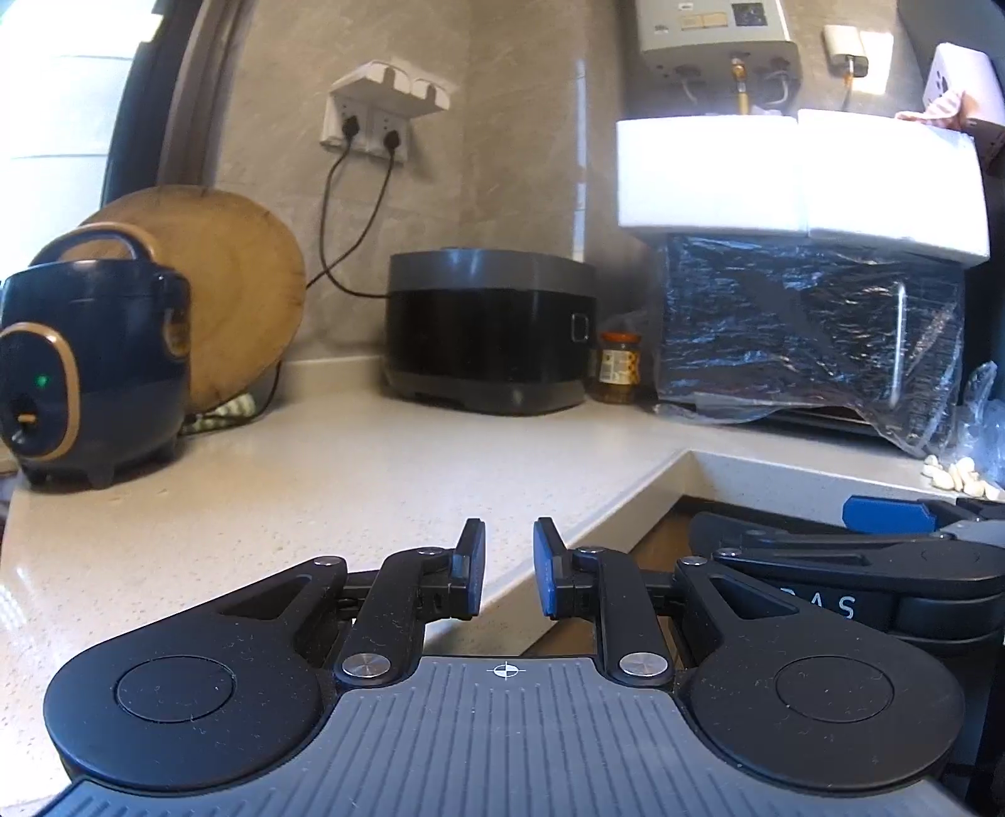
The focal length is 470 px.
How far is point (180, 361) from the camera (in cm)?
33.7
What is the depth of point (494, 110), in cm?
88.0
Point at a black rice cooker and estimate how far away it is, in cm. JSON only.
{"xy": [487, 330], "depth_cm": 61.2}
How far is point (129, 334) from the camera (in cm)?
27.4
